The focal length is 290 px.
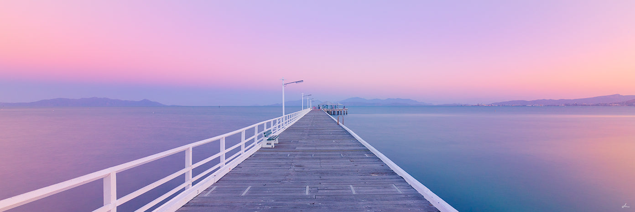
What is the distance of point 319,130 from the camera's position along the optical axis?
17781 millimetres

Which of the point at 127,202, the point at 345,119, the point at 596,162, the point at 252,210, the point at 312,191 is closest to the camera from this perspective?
the point at 252,210

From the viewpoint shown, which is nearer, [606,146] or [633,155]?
[633,155]

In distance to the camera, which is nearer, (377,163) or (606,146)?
(377,163)

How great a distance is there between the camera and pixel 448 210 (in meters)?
4.12

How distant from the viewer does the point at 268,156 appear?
889 centimetres

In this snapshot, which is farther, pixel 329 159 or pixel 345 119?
pixel 345 119

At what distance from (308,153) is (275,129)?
6.26 meters

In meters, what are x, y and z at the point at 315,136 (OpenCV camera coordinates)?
(-0.08, 1.52, 14.30)

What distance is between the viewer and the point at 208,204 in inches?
185

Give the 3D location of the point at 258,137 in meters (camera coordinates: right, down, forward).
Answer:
(-6.27, 3.34, 30.97)

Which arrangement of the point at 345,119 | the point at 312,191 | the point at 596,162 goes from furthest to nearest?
the point at 345,119 → the point at 596,162 → the point at 312,191

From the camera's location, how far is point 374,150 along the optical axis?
9.41 meters

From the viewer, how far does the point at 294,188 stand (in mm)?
5605

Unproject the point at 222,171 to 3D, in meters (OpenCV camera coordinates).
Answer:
(-2.12, 1.46, 6.46)

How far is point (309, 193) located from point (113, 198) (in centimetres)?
307

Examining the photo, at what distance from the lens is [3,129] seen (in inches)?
1539

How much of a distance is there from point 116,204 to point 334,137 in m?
11.4

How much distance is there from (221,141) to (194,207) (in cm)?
234

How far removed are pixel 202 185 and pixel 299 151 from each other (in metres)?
4.82

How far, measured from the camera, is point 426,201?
476cm

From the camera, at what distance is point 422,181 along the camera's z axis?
42.3 feet

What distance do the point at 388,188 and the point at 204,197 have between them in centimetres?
334
